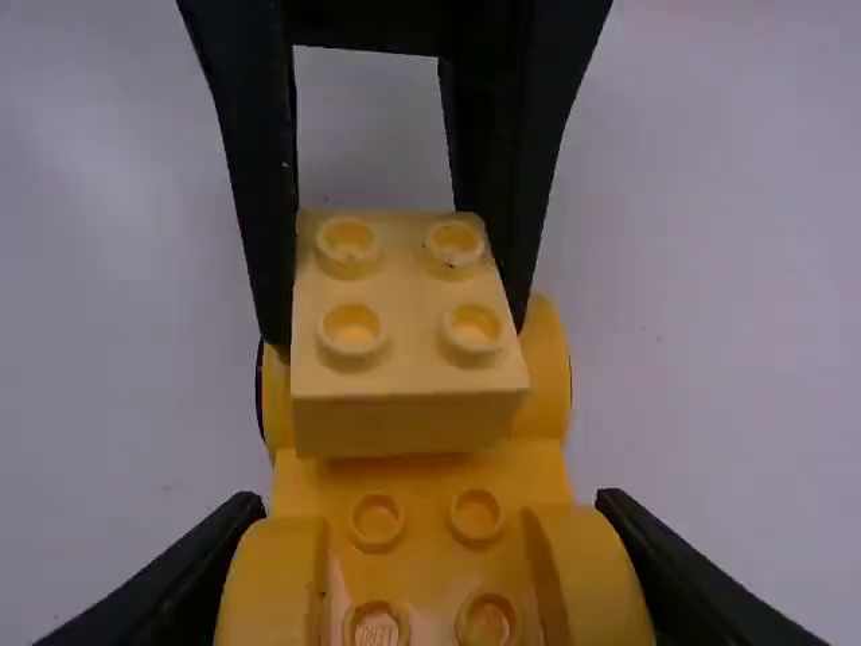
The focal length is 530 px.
Q: Distance from the end of the fingers to the pale block seen at column 404, row 323, please. Answer in a sentence.
A: The gap between the jaw tips and the pale block seen at column 404, row 323 is about 0.040 m.
